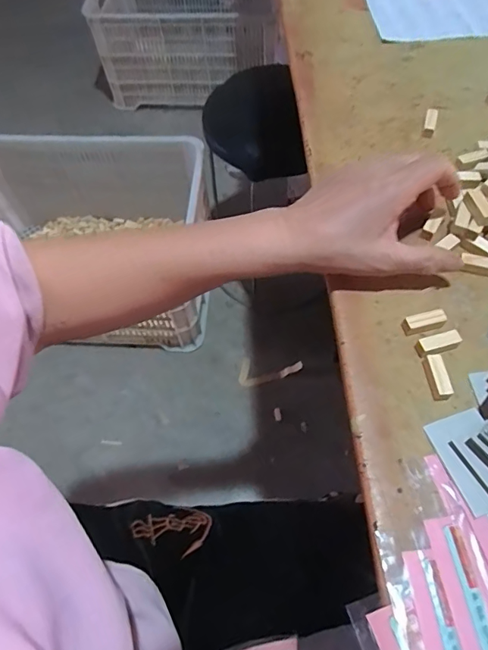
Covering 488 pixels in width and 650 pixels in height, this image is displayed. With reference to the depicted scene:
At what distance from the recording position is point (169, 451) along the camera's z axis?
107.7 cm

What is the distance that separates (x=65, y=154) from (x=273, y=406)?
2.717 ft

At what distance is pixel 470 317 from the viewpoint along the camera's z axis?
1.138 feet

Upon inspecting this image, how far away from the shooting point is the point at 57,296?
13.32 inches

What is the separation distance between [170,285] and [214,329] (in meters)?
0.861

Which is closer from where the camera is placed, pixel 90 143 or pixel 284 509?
pixel 284 509

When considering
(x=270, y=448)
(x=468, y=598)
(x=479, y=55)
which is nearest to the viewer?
(x=468, y=598)

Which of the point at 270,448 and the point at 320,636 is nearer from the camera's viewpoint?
the point at 320,636

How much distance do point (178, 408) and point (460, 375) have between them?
877 mm

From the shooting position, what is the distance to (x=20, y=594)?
9.58 inches

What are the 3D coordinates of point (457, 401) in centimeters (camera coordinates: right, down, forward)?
(14.7, 5.3, 31.4)

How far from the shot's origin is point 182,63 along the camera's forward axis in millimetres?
1562

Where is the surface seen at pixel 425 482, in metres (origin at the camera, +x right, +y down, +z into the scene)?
(0.114, 0.099, 0.286)

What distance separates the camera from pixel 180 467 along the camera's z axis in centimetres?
103.7

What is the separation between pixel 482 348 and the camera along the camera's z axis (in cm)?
33.4

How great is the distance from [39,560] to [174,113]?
68.11 inches

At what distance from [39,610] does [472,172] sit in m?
0.460

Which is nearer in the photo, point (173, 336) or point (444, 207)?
point (444, 207)

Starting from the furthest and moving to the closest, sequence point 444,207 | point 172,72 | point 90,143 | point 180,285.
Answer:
point 172,72 → point 90,143 → point 444,207 → point 180,285

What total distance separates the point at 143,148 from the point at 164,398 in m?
0.659

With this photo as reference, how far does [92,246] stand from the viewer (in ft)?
1.100

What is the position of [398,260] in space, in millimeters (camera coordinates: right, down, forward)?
(114, -48, 334)

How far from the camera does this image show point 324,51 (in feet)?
1.718
